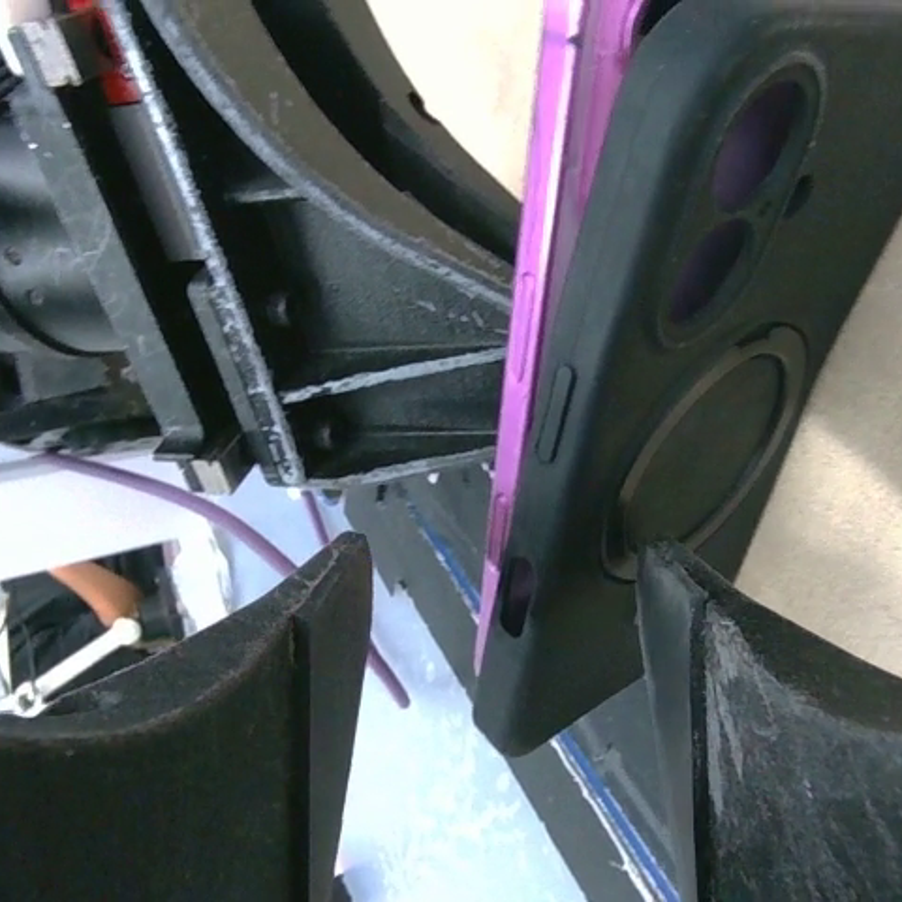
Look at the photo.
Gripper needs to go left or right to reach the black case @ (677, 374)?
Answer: Right
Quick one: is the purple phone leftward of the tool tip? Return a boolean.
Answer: False
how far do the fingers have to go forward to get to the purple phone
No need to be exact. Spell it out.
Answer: Two centimetres
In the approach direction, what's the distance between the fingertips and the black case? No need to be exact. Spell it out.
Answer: One centimetre
